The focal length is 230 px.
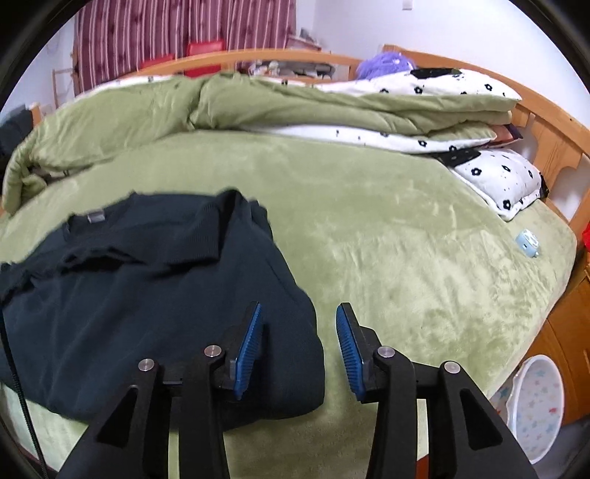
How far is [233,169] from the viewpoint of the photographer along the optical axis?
1.229 feet

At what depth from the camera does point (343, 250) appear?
24.8 cm

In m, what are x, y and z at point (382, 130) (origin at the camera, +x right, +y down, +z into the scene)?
(0.213, -0.309, 0.498)

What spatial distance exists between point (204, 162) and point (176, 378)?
0.425 m

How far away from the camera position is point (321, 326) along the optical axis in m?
0.186

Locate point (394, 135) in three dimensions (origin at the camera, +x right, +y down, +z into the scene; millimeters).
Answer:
(245, -302, 498)

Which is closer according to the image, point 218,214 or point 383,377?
point 383,377

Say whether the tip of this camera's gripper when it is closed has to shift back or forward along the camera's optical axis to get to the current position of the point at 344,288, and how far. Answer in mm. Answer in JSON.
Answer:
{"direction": "forward", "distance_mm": 84}

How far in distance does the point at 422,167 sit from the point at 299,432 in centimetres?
53.9

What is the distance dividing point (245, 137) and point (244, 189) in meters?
0.244

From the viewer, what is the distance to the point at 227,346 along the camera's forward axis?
80mm

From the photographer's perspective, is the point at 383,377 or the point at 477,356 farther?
the point at 477,356

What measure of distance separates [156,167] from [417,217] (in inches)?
19.60

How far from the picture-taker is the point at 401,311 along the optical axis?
198mm

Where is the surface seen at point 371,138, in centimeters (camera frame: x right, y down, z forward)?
(17.4, -27.6, 48.7)

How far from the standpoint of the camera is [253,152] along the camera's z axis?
0.422 metres

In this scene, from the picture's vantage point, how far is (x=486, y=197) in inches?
14.94

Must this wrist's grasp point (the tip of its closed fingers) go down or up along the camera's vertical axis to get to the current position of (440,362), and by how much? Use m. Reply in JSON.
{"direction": "down", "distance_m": 0.066}

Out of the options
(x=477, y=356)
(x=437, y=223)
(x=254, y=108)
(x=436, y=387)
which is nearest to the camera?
(x=436, y=387)

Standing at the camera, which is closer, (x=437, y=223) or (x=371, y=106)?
(x=437, y=223)

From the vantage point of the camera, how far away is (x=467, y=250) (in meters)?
0.260

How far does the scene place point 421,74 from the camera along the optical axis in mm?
489

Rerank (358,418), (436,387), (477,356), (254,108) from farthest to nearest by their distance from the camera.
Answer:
(254,108) > (477,356) > (358,418) > (436,387)

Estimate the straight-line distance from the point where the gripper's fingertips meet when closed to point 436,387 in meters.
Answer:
0.085

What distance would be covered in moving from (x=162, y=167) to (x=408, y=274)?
0.475 meters

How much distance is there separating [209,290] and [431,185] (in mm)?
430

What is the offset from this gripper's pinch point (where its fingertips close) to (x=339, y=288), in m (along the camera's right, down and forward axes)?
(0.037, -0.001, 0.085)
